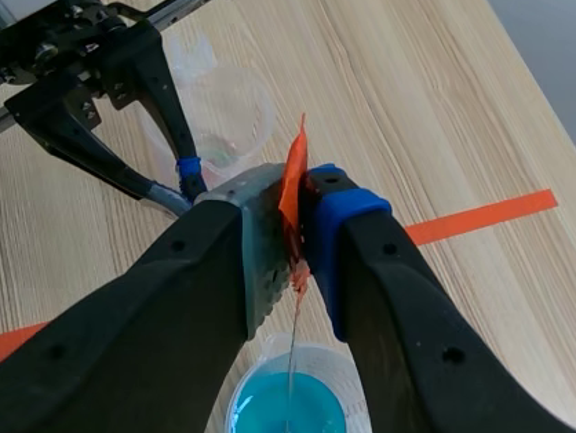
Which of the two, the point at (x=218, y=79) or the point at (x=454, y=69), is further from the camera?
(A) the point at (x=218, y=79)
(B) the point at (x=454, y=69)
(B) the point at (x=454, y=69)

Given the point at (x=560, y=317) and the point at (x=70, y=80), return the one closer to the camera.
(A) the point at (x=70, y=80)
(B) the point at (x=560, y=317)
(A) the point at (x=70, y=80)

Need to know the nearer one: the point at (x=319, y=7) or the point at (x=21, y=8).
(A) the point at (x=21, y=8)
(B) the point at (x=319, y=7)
(A) the point at (x=21, y=8)

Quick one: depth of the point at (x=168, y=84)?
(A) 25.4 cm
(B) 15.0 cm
(A) 25.4 cm

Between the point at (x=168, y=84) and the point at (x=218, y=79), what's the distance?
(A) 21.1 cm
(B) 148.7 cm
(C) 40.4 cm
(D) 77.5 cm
(A) 21.1 cm

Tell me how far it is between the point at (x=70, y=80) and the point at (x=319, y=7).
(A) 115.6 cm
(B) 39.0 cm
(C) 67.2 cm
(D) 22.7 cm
(B) 39.0 cm

